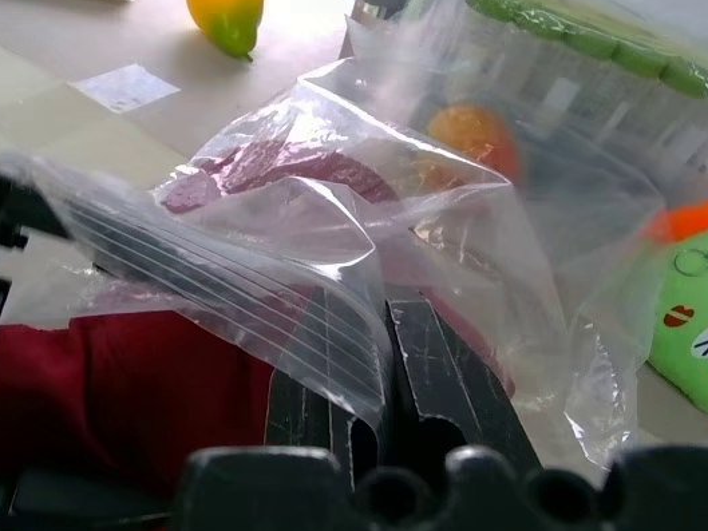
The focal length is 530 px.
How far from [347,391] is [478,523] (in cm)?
2.3

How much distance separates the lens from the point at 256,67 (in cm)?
42.3

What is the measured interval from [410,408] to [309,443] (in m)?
0.01

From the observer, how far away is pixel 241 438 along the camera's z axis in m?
0.15

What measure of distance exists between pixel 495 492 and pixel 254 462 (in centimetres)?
2.6

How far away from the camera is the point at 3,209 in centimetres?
12.4

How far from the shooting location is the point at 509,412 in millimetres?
68

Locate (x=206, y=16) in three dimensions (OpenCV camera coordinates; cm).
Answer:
(-11.7, -19.7, 41.1)

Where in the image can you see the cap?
[106, 391]

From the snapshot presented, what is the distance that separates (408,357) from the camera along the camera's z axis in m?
0.07

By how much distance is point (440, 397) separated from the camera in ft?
0.22

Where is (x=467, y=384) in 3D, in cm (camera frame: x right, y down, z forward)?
(1.5, 1.6, 7.0)

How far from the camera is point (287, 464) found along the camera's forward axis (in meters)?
0.06

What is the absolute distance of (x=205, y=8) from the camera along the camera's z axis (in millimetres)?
408
